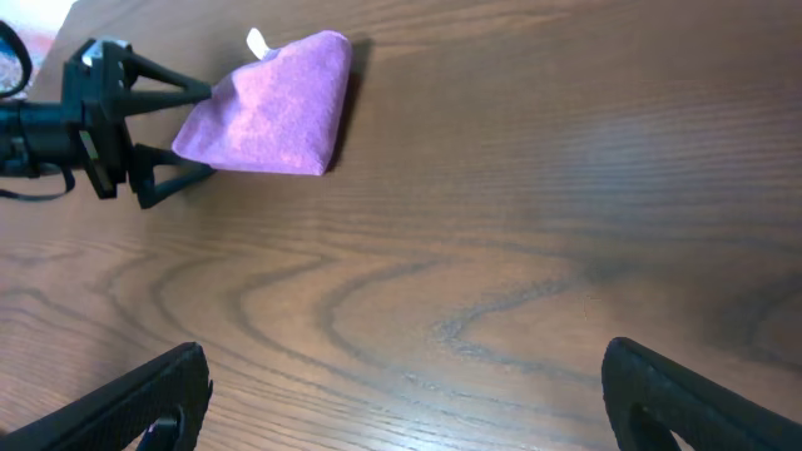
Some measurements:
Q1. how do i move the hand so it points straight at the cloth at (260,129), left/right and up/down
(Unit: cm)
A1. Shift it 11.4 centimetres left and 0.4 centimetres up.

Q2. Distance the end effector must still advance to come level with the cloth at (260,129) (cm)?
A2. The cloth at (260,129): 26.1 centimetres.

